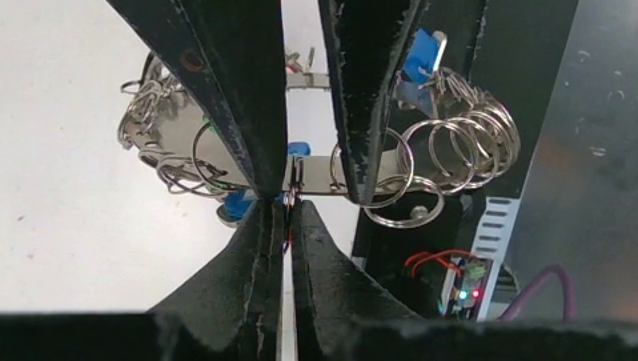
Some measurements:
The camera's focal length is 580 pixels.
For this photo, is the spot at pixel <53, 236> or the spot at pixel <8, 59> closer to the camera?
The spot at pixel <8, 59>
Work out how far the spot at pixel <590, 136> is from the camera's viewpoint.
Roughly 45.6 cm
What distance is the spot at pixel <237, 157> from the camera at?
Roughly 13.0 cm
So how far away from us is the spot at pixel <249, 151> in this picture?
Roughly 12.8 cm
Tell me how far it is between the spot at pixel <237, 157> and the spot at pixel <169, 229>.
Roughly 36.1 cm
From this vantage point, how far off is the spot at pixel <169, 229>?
Roughly 47.2 cm
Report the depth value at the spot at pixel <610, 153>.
Roughly 46.2 cm
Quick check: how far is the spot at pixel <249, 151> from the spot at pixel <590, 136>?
Roughly 39.9 cm
